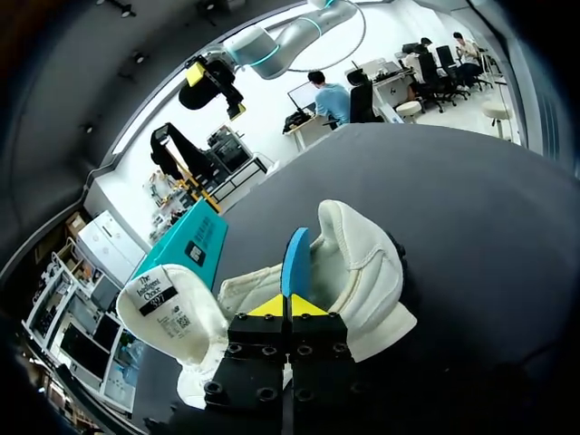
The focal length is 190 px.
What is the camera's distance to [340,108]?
5.889ft

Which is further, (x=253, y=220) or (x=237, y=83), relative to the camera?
(x=237, y=83)

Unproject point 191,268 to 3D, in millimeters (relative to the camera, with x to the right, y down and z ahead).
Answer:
(-210, 101, 370)

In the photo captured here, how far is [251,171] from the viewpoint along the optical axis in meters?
2.92

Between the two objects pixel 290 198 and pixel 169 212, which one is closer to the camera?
pixel 290 198

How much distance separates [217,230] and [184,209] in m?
2.67

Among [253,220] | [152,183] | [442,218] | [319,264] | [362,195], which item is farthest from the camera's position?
[152,183]

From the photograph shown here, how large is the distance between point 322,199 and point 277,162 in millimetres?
2625

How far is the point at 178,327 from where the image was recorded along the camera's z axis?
0.12 metres

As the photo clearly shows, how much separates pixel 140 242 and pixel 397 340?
3572 millimetres

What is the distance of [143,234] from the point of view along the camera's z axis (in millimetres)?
2668

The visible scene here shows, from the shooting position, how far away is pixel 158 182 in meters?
2.79

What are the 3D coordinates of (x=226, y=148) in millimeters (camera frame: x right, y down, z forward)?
(-854, -1016, 2391)

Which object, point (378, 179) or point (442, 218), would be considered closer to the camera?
point (442, 218)

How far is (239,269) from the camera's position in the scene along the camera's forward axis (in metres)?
0.38

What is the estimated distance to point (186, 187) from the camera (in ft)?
8.02

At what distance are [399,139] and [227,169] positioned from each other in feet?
8.07

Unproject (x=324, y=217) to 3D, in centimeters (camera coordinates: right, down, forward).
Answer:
(2.5, -0.3, 12.7)

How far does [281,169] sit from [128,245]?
3.02 m

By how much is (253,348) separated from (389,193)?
0.937ft

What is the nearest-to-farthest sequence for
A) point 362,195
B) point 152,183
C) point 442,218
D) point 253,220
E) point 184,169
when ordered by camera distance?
point 442,218, point 362,195, point 253,220, point 184,169, point 152,183

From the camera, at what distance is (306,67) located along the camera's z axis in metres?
2.32

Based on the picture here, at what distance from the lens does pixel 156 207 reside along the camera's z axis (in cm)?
296.5
